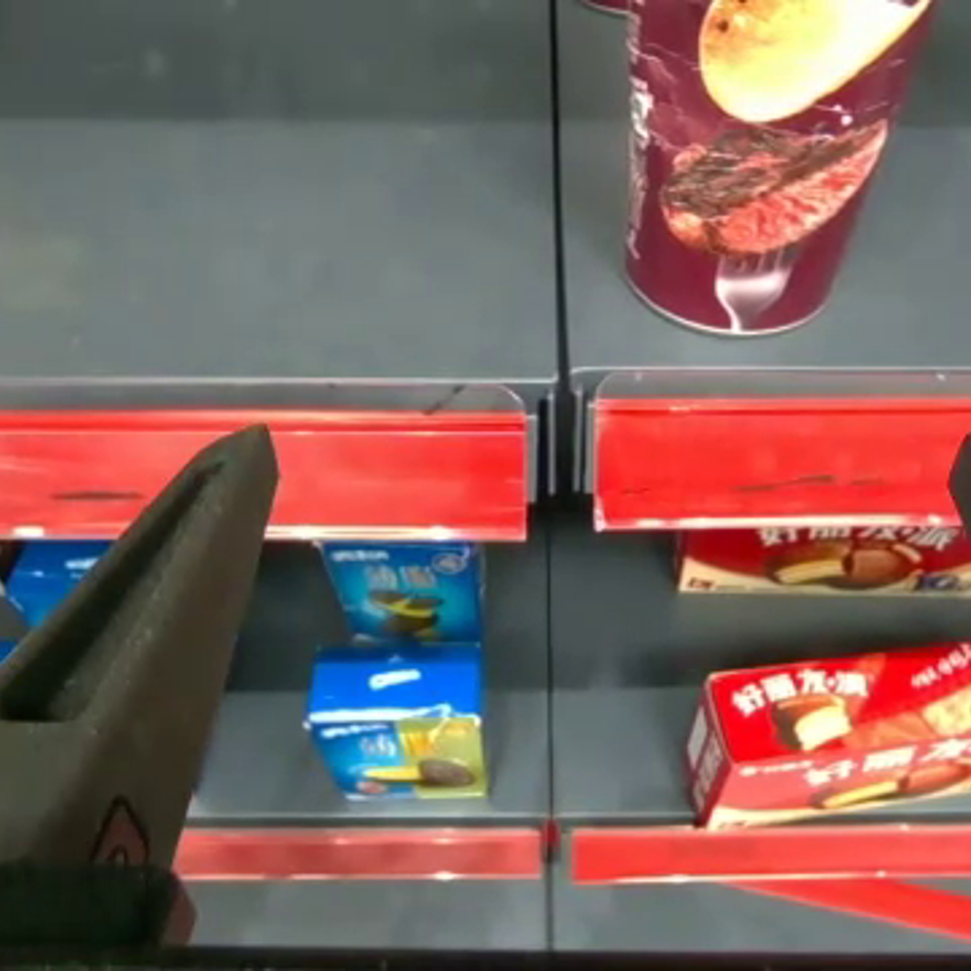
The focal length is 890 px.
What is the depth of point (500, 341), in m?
0.257
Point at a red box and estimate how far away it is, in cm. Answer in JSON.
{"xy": [875, 729], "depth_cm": 48.1}
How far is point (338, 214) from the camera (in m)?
0.294
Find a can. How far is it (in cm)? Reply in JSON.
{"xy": [767, 76], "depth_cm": 19.8}
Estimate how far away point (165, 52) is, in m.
0.361
